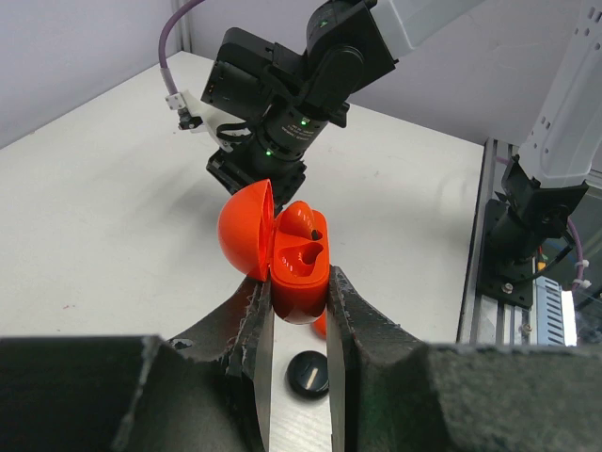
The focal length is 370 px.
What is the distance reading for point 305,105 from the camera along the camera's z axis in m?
0.34

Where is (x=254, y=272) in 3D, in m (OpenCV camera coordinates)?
(-0.015, 0.014, 0.118)

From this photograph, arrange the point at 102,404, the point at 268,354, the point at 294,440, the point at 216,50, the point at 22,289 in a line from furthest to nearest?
the point at 216,50 → the point at 22,289 → the point at 294,440 → the point at 268,354 → the point at 102,404

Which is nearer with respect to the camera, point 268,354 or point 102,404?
point 102,404

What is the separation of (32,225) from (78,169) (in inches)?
4.55

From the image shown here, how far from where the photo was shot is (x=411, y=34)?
0.951ft

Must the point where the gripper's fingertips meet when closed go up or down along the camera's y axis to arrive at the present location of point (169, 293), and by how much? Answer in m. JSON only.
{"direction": "down", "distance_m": 0.056}

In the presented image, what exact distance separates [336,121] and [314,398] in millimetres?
268

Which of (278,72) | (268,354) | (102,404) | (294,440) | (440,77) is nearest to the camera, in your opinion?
(102,404)

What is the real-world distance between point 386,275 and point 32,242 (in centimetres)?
44.5

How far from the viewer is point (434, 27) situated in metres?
0.29

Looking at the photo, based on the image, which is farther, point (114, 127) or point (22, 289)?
point (114, 127)

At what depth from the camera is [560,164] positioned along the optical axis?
393 mm

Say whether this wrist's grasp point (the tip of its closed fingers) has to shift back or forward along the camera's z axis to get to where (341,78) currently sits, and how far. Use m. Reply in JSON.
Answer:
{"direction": "forward", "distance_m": 0.154}

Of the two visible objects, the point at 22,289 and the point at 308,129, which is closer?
the point at 308,129

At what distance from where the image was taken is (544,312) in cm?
47.1

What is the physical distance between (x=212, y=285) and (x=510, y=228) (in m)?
0.39

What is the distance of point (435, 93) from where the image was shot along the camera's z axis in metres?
0.73

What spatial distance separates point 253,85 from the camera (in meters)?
0.32

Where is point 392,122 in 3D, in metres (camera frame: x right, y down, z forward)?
(0.183, -0.214, 0.737)

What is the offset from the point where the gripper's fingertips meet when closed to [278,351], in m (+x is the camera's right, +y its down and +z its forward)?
(-0.024, 0.112, 0.244)

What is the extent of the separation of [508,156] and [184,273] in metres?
0.63

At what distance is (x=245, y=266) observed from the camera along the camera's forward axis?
0.388 feet

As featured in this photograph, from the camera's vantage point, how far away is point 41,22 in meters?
0.57

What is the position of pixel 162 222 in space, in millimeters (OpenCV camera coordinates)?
(-187, -9, 496)

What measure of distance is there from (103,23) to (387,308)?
2.296ft

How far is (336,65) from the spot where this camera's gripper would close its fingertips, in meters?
0.21
